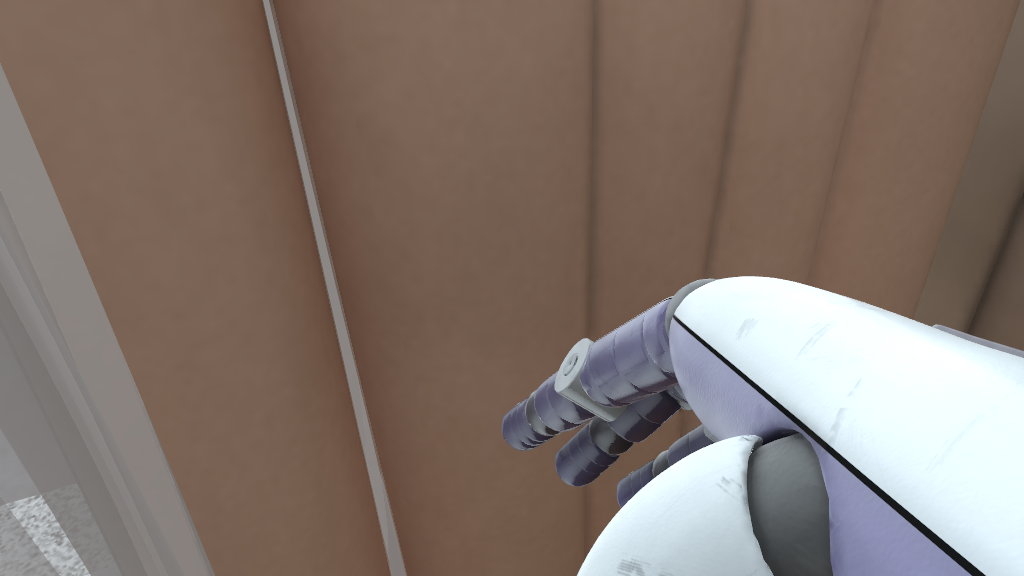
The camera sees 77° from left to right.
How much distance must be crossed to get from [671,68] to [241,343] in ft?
0.794

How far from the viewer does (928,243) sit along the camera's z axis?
492 millimetres

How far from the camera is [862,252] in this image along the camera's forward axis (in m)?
0.465

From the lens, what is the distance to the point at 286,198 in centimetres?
30.4

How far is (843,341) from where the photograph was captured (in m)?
0.084

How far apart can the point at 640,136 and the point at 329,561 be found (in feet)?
0.996

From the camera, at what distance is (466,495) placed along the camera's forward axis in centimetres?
41.0

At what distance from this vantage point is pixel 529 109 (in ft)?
0.990

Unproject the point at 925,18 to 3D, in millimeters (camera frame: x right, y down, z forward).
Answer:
(247, -161, 387)

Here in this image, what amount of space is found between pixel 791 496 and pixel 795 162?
1.114 feet

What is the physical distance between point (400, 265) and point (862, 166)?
0.317m

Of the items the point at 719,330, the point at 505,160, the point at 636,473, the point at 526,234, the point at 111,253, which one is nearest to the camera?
the point at 719,330

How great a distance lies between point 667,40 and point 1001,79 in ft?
2.591

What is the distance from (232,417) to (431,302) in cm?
11.0

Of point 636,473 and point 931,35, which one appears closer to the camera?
point 636,473

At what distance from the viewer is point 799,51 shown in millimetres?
339

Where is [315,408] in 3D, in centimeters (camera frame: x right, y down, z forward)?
(-10.5, 6.5, 34.7)

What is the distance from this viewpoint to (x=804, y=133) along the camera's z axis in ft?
1.195

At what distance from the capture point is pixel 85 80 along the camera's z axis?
0.735 feet

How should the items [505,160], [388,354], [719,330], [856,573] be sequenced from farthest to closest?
[388,354], [505,160], [719,330], [856,573]

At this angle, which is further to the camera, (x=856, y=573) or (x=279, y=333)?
(x=279, y=333)

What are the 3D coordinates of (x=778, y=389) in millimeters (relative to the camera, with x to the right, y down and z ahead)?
(35, 13, 86)

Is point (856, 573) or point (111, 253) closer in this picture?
point (856, 573)
